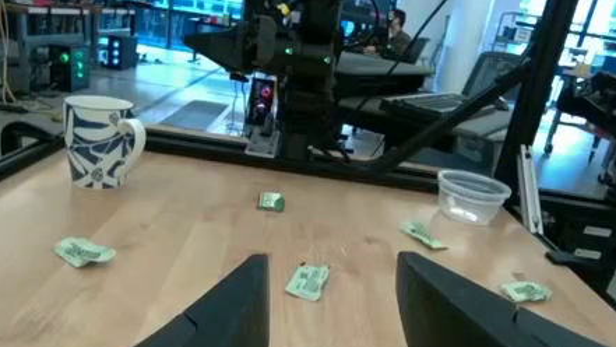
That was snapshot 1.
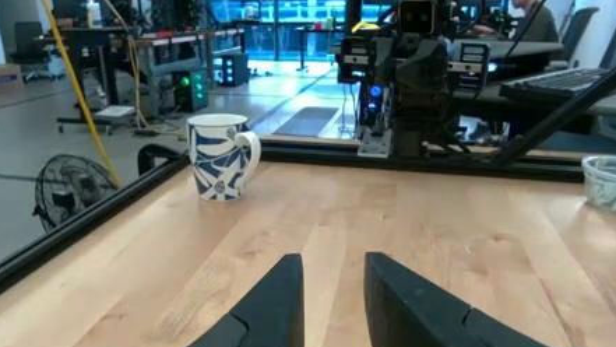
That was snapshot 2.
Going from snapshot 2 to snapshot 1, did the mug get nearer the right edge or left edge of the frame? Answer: Left edge
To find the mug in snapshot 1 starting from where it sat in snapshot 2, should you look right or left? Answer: Left
